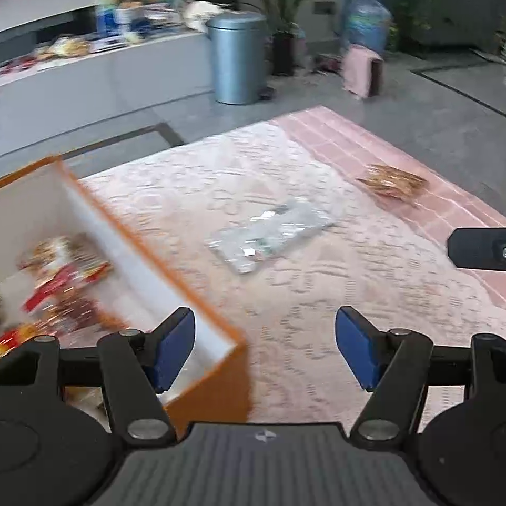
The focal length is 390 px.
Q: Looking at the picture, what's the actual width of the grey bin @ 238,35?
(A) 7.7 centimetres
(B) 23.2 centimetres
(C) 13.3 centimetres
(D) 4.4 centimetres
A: B
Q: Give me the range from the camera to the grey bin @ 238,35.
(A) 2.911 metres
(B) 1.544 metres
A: B
